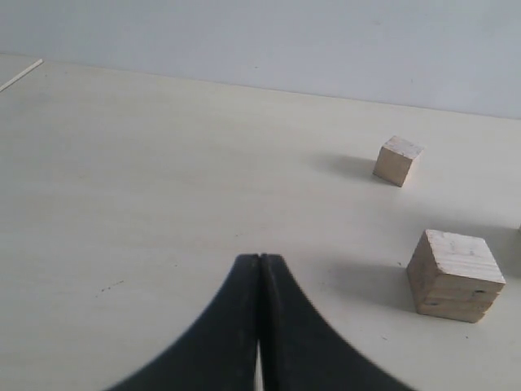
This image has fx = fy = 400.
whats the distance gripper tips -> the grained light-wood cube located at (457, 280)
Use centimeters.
24.0 centimeters
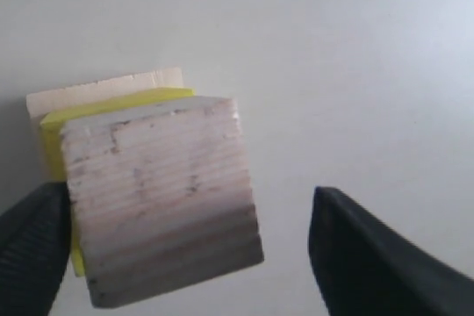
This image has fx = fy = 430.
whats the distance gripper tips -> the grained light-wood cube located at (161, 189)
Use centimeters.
2.0 centimeters
